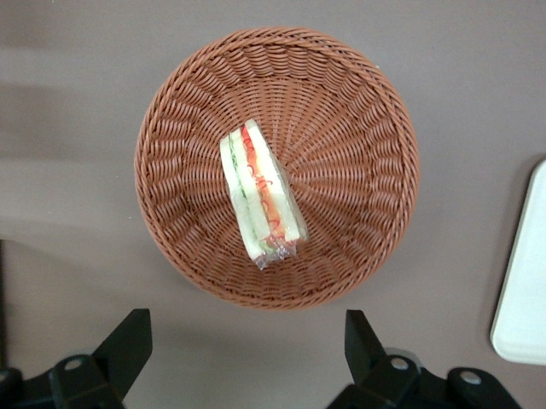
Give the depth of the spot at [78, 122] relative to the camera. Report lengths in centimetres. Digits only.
38.9
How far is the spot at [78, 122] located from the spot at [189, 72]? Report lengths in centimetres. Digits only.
16.9
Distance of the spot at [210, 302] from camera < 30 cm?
No.
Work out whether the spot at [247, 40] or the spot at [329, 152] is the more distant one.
spot at [329, 152]
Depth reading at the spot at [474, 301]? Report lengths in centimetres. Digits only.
41.6
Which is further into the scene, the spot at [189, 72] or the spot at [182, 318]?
spot at [182, 318]
